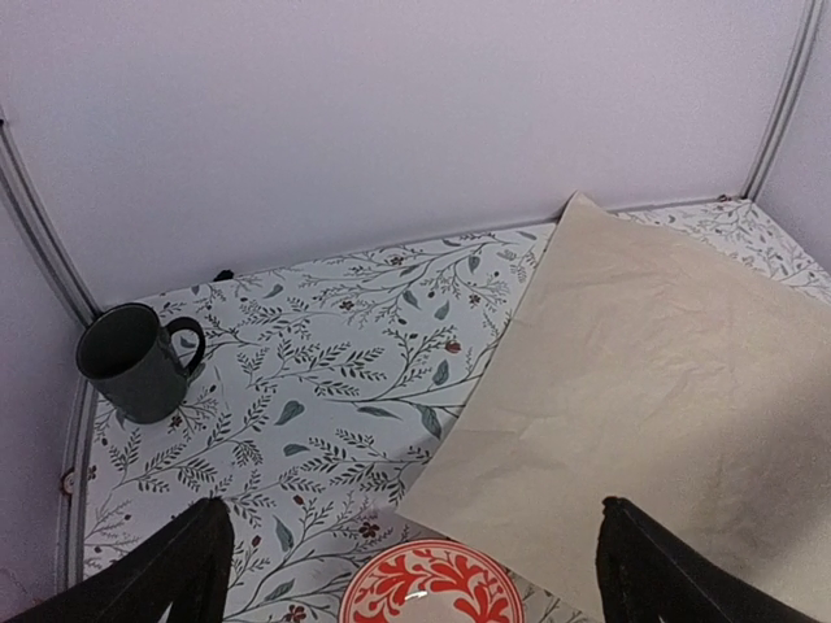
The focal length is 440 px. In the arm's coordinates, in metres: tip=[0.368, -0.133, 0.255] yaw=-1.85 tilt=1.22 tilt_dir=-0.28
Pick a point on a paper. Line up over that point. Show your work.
Paper: at (656, 377)
Where the gripper would land: (407, 613)
Error right in the image ≈ 0.259 m
Error up in the image ≈ 0.211 m
Image right, in the arm's axes = (cos(yaw), sin(yaw)) = (cos(-1.85), sin(-1.85)) = (-0.276, -0.961)
Image up, in the arm's axes = (-sin(yaw), cos(yaw)) = (0.961, -0.276)
Move = error right × image right + error up × image up = 0.259 × (-0.276, -0.961) + 0.211 × (0.961, -0.276) = (0.131, -0.307) m
Target = tip + move = (0.368, -0.133) + (0.131, -0.307) = (0.499, -0.440) m
Distance to move = √(0.131² + (-0.307)²) = 0.334 m
Lined up to begin with (within 0.02 m)? 0.334 ≥ 0.02, so no
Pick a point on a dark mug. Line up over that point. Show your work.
Dark mug: at (125, 353)
Where the gripper would land: (407, 613)
Error right in the image ≈ -0.283 m
Error up in the image ≈ 0.200 m
Image right, in the arm's axes = (cos(yaw), sin(yaw)) = (cos(-1.85), sin(-1.85)) = (-0.276, -0.961)
Image up, in the arm's axes = (-sin(yaw), cos(yaw)) = (0.961, -0.276)
Move = error right × image right + error up × image up = -0.283 × (-0.276, -0.961) + 0.200 × (0.961, -0.276) = (0.270, 0.217) m
Target = tip + move = (0.368, -0.133) + (0.270, 0.217) = (0.638, 0.084) m
Distance to move = √(0.270² + 0.217²) = 0.346 m
Lined up to begin with (within 0.02 m)? 0.346 ≥ 0.02, so no
